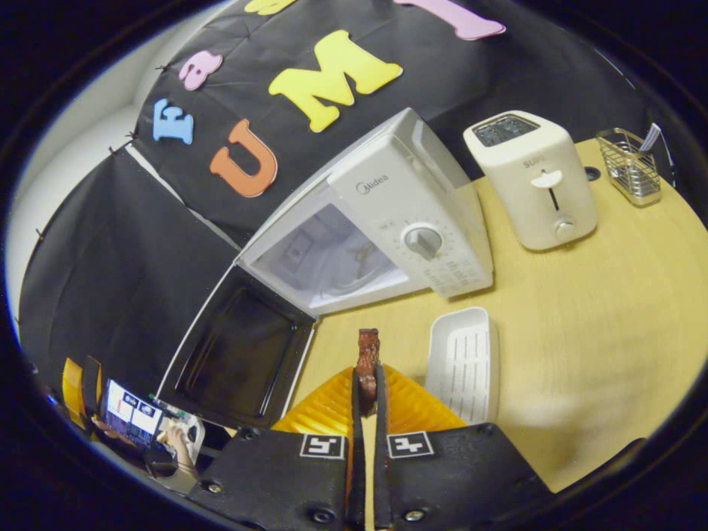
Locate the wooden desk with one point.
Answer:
[598,327]

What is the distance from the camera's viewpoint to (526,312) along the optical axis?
233mm

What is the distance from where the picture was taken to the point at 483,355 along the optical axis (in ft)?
0.70

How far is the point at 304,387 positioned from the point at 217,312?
0.738 ft

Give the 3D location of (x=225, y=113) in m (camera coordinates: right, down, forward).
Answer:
(-0.455, -0.614, 0.608)

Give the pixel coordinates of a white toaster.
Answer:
(534,175)

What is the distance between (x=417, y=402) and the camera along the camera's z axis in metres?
0.09

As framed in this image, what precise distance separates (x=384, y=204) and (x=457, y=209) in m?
0.09

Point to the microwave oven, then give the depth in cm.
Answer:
(401, 213), 22.9 cm

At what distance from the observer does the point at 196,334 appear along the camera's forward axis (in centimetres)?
32.8

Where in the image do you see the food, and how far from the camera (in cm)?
(367,358), 13.9 cm

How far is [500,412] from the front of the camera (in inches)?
6.40

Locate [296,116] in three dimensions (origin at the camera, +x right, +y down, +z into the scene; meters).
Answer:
(-0.173, -0.512, 0.588)

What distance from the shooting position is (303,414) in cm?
8.4

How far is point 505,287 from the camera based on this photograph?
0.908ft

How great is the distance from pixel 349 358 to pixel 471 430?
1.109ft

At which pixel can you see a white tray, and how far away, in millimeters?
[465, 362], 224 millimeters

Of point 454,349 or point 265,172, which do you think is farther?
point 265,172

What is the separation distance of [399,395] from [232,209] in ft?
3.42

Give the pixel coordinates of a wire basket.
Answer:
[627, 164]

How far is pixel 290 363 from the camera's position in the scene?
42.8cm

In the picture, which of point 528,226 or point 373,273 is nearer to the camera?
point 528,226

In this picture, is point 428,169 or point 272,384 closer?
point 428,169
